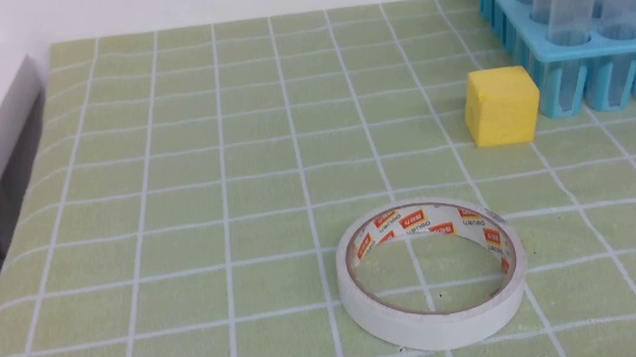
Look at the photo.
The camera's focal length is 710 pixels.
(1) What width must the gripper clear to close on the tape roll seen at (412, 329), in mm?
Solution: 91 millimeters
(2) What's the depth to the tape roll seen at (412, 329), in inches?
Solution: 13.1 inches
